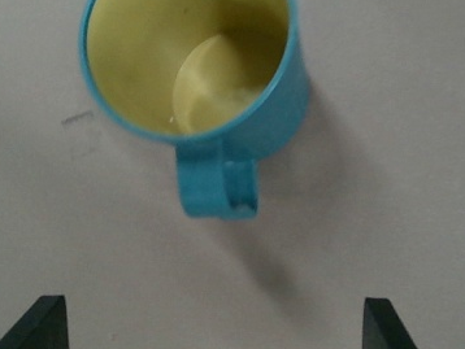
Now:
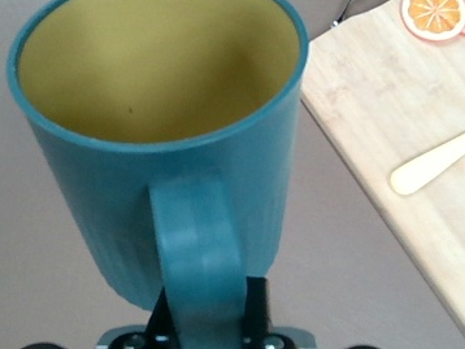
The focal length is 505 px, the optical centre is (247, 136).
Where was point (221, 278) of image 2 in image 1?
moved
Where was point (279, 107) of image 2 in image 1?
moved
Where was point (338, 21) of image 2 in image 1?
out of view
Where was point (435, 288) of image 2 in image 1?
out of view
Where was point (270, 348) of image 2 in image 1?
on the gripper
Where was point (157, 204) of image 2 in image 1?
moved
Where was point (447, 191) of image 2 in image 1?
out of view
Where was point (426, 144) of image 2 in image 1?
out of view
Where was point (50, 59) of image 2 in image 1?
moved
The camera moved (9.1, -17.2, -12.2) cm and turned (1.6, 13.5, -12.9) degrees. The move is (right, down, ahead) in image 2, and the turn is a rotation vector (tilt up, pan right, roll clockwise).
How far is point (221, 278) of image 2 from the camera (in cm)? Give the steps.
Match in image 1: it moved, so can't triangulate
Estimated depth: about 11.7 cm
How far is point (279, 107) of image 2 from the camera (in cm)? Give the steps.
Match in image 1: it moved, so can't triangulate
Estimated depth: about 13.1 cm
